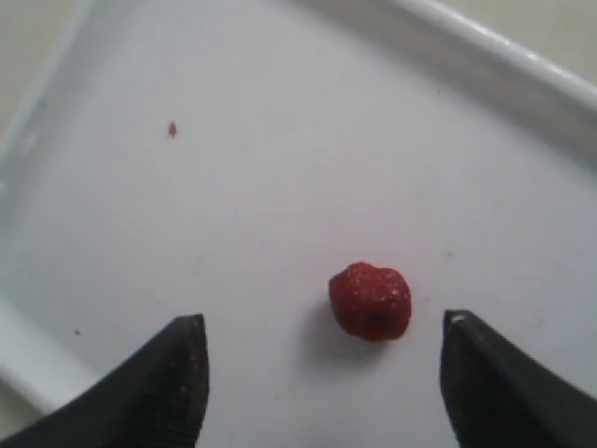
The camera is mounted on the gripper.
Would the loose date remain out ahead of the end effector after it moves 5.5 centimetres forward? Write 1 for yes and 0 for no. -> 0
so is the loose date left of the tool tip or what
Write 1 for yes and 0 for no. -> 0
